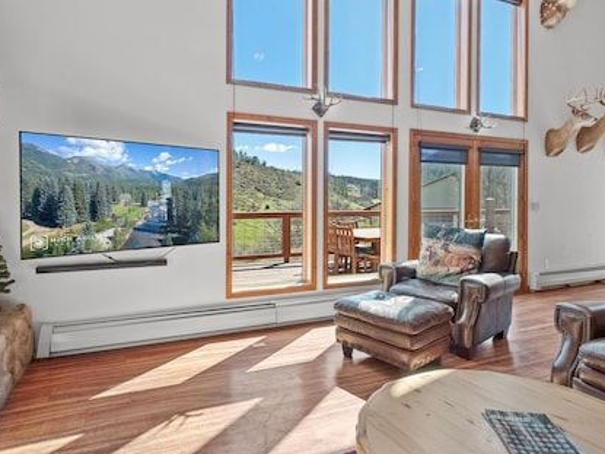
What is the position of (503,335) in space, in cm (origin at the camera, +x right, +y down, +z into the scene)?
(182, 97, 393)

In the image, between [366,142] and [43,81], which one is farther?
[366,142]

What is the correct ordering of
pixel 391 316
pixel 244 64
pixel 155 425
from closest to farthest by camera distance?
pixel 155 425 → pixel 391 316 → pixel 244 64

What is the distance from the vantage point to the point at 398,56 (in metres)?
4.88

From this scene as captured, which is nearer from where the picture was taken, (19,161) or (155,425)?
(155,425)

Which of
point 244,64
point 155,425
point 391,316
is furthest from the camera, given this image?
point 244,64

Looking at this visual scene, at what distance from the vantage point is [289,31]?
444 centimetres

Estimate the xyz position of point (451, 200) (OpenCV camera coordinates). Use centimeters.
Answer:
(190, -35, 546)

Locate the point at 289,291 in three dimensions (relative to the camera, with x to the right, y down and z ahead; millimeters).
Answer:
(-134, 653, 4492)

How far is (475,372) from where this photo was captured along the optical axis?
202 cm

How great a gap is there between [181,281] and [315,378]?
1.62 m

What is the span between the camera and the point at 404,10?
16.0ft

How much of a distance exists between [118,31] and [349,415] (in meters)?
3.52

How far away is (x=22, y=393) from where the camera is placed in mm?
2854

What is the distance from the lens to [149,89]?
12.4 ft

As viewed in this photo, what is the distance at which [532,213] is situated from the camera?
19.4 ft

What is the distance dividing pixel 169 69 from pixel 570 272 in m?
5.95

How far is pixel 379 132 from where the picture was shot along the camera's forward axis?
4.83 m

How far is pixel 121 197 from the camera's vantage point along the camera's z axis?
3570 mm

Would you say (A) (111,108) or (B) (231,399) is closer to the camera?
(B) (231,399)

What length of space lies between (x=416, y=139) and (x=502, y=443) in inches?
160

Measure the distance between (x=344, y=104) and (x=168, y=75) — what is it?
185cm

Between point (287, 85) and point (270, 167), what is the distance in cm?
87
